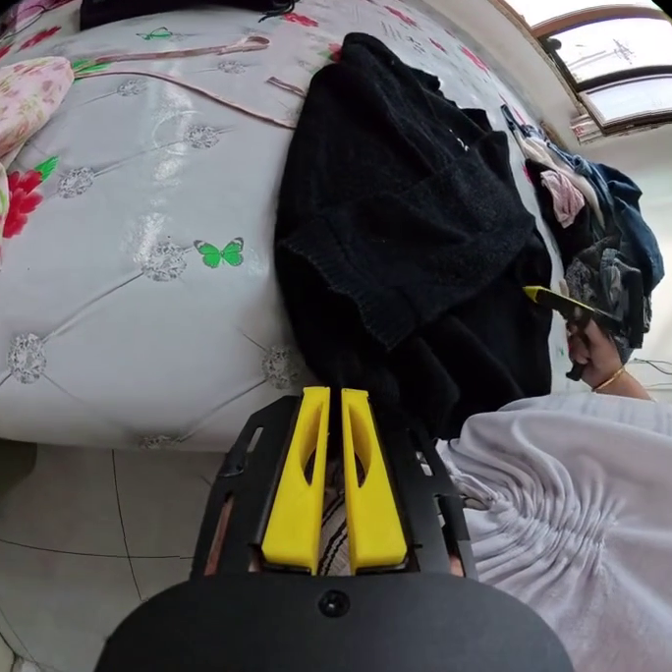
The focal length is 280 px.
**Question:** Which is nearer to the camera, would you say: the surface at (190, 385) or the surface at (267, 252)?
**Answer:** the surface at (190, 385)

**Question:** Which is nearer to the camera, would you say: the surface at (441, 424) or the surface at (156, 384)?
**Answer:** the surface at (156, 384)

